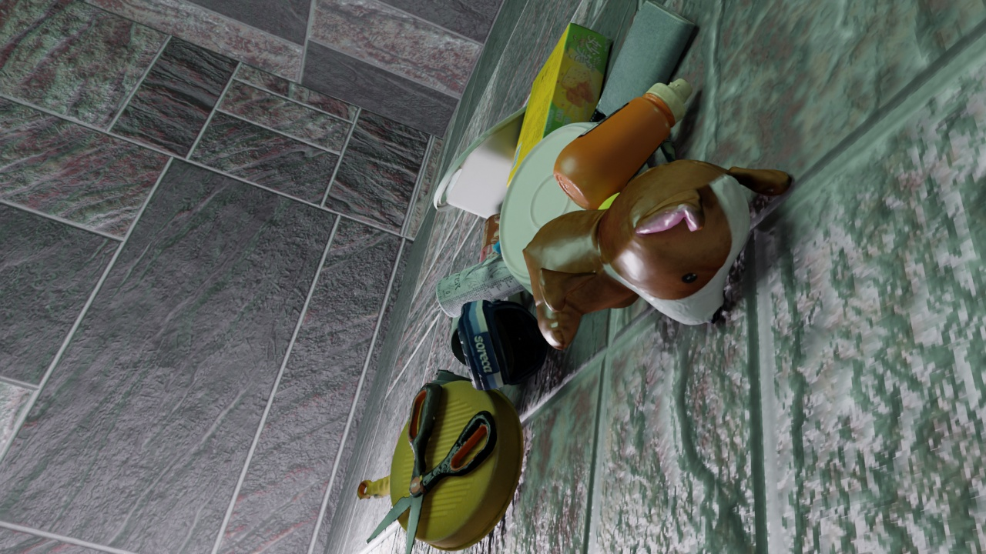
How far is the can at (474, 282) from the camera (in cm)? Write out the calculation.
Endpoints: (439, 305), (509, 271)
Actual size ≈ 10.7 cm
Size in the image = √((509 - 439)² + (305 - 271)²) = 78 px
Focal length ≈ 710 px
Distance = focal length · actual size / size in the image = 710 · 10.7 / 78 = 97.4 cm
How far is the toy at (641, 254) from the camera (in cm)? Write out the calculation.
Endpoints: (532, 239), (785, 191)
Actual size ≈ 18.4 cm
Size in the image = √((785 - 532)² + (239 - 191)²) = 258 px
Distance = focal length · actual size / size in the image = 710 · 18.4 / 258 = 50.6 cm
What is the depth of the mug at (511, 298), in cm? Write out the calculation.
Endpoints: (522, 292), (456, 359)
Actual size ≈ 13.7 cm
Size in the image = √((522 - 456)² + (359 - 292)²) = 94 px
Distance = focal length · actual size / size in the image = 710 · 13.7 / 94 = 103.5 cm
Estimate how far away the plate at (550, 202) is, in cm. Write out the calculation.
Endpoints: (594, 123), (504, 265)
Actual size ≈ 18.0 cm
Size in the image = √((594 - 504)² + (265 - 123)²) = 168 px
Distance = focal length · actual size / size in the image = 710 · 18.0 / 168 = 76.1 cm
